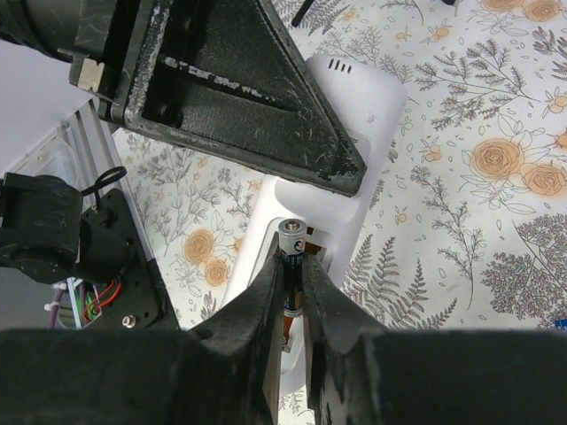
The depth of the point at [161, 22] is 12.2 cm.
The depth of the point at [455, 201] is 32.2 cm.
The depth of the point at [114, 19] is 12.2 cm.
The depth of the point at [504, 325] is 27.3 cm.
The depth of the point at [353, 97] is 14.4 cm.
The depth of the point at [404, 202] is 34.1 cm.
